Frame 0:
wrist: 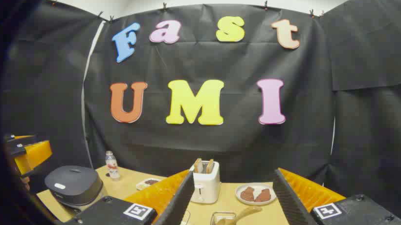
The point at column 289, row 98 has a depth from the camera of 33 inches.
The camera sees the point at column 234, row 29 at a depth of 37 inches.
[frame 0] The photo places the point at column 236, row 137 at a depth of 35 inches.
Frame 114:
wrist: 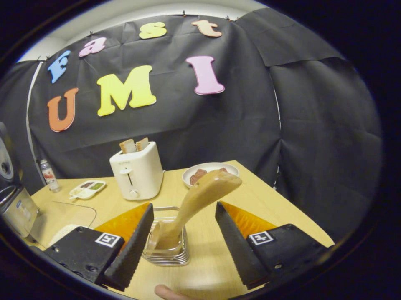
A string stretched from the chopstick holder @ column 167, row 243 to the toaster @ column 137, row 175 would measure 10 inches.
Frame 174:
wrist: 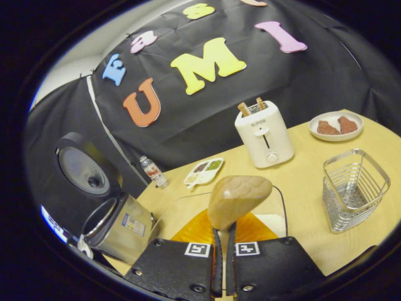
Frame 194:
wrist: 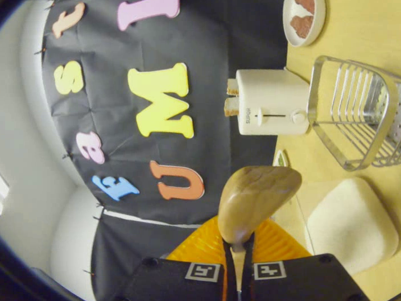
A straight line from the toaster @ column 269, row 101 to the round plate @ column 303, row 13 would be 12 inches long.
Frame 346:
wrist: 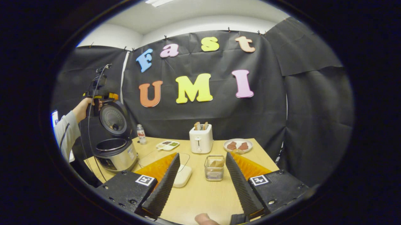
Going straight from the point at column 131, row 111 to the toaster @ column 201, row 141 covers 37 inches.
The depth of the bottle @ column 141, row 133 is 29 inches.
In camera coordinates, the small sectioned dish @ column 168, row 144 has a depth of 29 inches.
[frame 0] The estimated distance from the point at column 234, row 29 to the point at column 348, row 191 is 57 inches.
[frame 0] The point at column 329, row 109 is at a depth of 30 inches.
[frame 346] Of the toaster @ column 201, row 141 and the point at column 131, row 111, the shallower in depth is the toaster @ column 201, row 141.
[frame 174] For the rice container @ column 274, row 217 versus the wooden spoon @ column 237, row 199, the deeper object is the rice container.
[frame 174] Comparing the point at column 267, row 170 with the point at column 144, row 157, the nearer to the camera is the point at column 267, row 170.
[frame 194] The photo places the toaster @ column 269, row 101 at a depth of 13 inches.
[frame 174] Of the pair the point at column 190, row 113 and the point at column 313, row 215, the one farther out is the point at column 190, row 113.
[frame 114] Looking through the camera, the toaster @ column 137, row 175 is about 13 inches away.
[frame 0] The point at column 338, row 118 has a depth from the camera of 28 inches.
